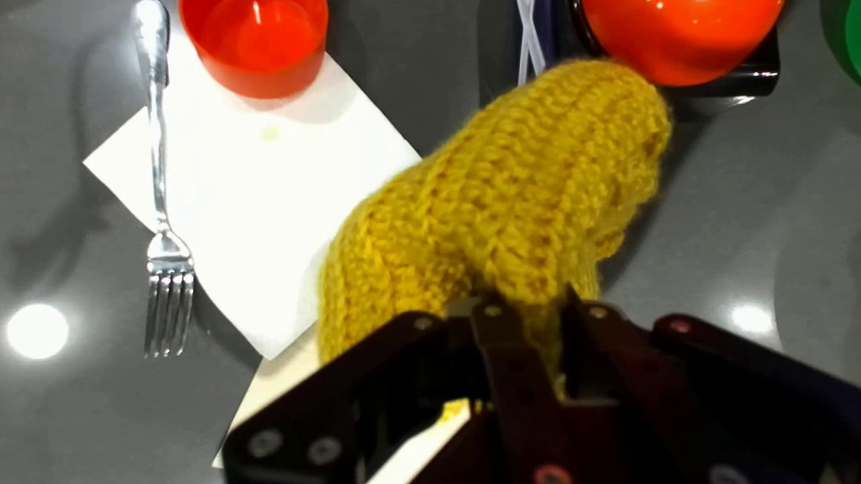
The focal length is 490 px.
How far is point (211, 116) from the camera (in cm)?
30.0
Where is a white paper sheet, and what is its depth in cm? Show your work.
Position in the image: (316, 174)
Edge pixels: (172, 229), (344, 71)
Apparent span = √((344 − 172)² + (229 − 71)²) = 234 px
True span ≈ 14.2 cm
Distance from the camera = focal length × true span / apparent span = 490 × 14.2 / 234 = 29.7 cm
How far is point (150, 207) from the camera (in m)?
0.300
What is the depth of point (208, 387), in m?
0.303
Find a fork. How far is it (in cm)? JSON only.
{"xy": [168, 253], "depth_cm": 30.0}
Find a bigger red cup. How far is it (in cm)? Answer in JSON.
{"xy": [262, 76], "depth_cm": 26.3}
